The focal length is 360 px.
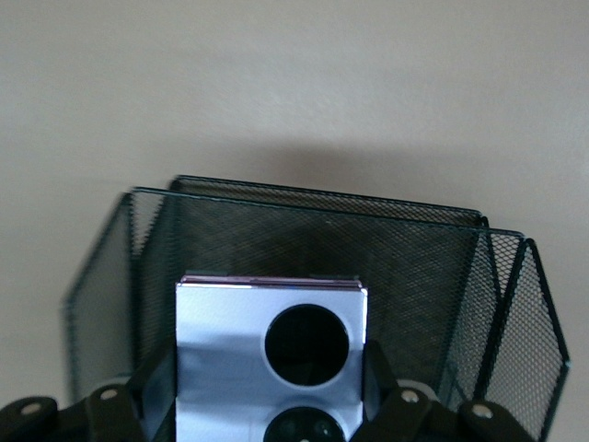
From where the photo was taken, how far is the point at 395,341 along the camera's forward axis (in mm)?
300

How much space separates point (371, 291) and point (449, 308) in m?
0.067

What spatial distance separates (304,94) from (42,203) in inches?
9.03

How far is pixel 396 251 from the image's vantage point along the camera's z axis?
282 millimetres

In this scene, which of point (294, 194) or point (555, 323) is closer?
point (555, 323)

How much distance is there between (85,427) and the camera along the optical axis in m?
0.098

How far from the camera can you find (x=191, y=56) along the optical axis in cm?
25.9

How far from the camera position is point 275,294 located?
0.139 meters

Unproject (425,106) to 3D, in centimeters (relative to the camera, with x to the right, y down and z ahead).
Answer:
(9.4, -8.5, 26.0)

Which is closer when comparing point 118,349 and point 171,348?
point 171,348

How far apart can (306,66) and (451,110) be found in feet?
0.365

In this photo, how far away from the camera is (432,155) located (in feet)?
0.879

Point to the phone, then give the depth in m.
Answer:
[230, 354], 0.140 m

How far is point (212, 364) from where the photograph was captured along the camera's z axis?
140 mm

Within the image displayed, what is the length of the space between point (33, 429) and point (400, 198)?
247 millimetres

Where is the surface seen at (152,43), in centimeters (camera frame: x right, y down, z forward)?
(-10.6, -13.1, 25.8)

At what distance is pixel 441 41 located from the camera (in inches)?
9.84
